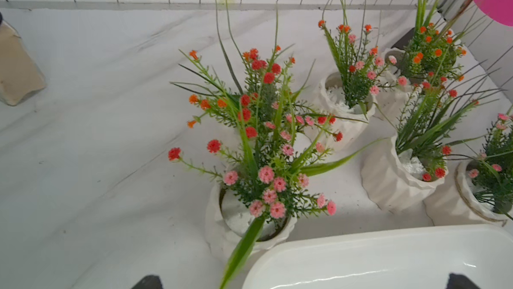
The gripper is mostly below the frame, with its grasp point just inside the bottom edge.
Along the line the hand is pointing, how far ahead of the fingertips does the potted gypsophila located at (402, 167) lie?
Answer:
It's 22.9 centimeters.
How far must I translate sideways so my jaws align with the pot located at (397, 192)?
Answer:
It's 12.7 centimeters right.
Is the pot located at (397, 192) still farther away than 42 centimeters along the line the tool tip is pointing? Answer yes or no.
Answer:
No.
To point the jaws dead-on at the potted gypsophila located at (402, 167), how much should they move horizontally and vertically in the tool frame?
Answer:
Move the gripper 12.9 centimeters right and 11.4 centimeters down.
